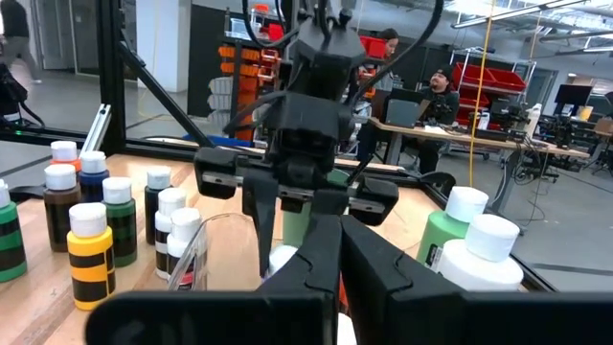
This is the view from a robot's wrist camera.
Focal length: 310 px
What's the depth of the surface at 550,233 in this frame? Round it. 270 centimeters
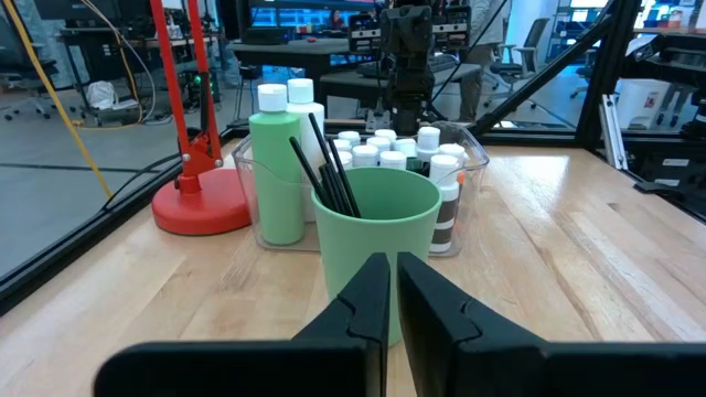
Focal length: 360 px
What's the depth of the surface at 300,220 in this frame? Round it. 39 centimeters
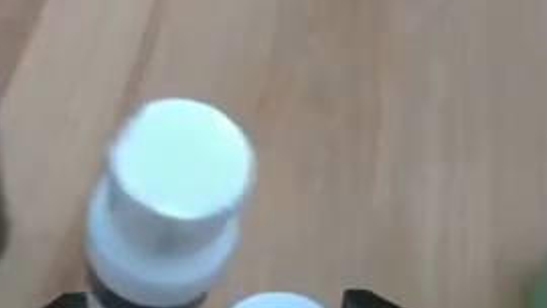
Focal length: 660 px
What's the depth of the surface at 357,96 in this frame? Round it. 26 centimeters
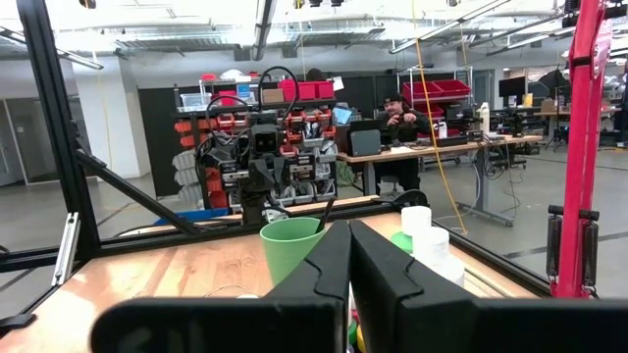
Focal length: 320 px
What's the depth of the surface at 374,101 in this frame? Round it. 439 centimeters
